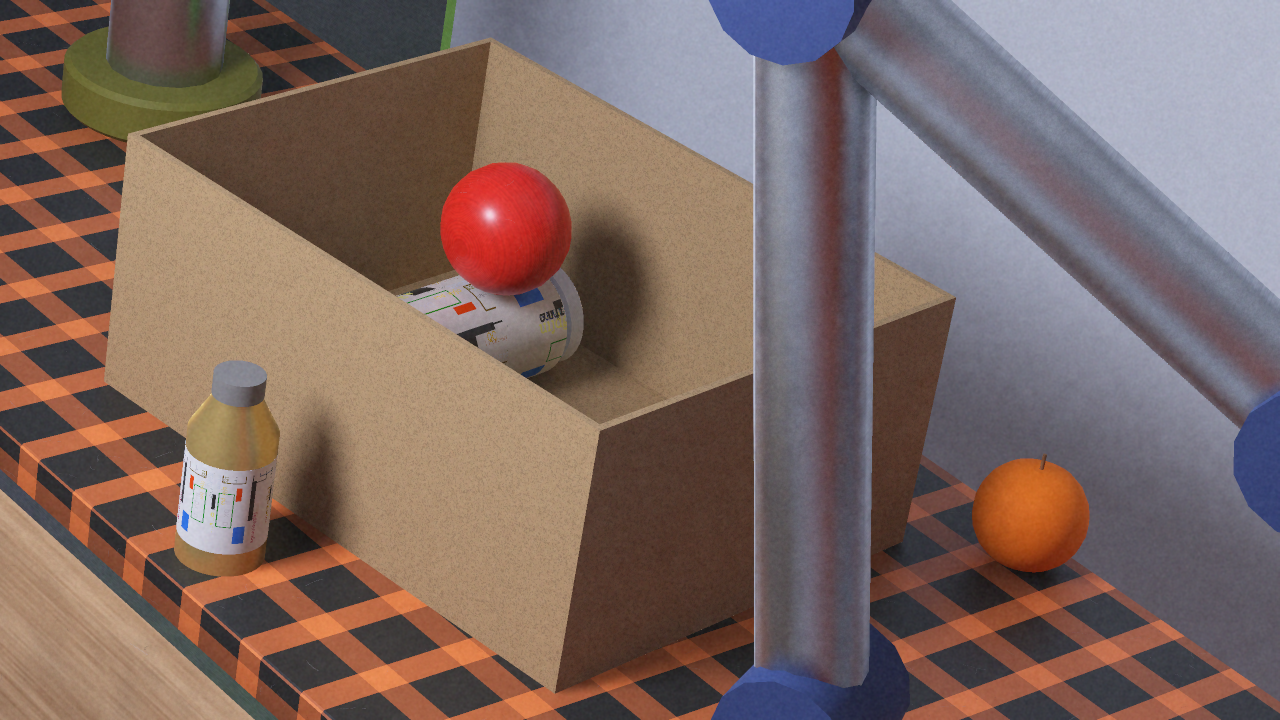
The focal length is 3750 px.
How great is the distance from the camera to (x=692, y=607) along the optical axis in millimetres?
2145

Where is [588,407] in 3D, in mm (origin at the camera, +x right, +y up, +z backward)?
(-32, -30, -2365)

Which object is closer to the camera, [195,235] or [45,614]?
[45,614]

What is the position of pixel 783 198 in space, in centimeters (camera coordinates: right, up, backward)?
(6.8, 7.6, -176.9)

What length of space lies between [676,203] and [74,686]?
644mm

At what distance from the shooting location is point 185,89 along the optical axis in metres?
2.61

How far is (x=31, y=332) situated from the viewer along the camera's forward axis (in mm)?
2346

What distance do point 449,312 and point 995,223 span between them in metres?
0.61

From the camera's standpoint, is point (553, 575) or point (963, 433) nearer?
point (553, 575)

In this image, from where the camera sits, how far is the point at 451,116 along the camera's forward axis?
7.965ft

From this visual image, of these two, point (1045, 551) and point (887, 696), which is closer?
point (887, 696)

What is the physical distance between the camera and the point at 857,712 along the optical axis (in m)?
1.87

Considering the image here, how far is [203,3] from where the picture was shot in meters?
2.58

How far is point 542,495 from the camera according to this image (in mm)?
2047

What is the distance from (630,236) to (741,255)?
9.5 centimetres

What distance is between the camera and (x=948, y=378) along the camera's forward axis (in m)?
2.84

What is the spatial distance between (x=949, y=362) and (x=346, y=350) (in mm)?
809
